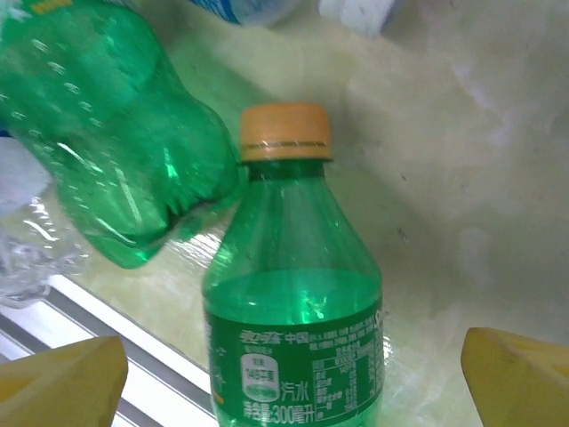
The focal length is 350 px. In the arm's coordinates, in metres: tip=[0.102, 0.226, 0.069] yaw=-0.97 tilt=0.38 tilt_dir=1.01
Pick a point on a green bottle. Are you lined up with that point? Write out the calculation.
Green bottle: pixel (293, 338)
Spot straight below the gripper: (294, 347)
Gap right in the picture ≈ -0.001 m
Gap up in the picture ≈ 0.003 m
Picture right, in the arm's axes = (cos(yaw), sin(yaw)) = (cos(-0.97), sin(-0.97)) = (0.565, -0.825)
Picture up, in the arm's axes = (-sin(yaw), cos(yaw)) = (0.825, 0.565)
Move = gap right × picture right + gap up × picture up = -0.001 × (0.565, -0.825) + 0.003 × (0.825, 0.565) = (0.002, 0.003) m
Target = tip + move = (0.102, 0.226) + (0.002, 0.003) = (0.104, 0.229) m
Length of the move = √(0.002² + 0.003²) = 0.004 m
Lined up (within 0.02 m)? 0.004 < 0.02, so yes
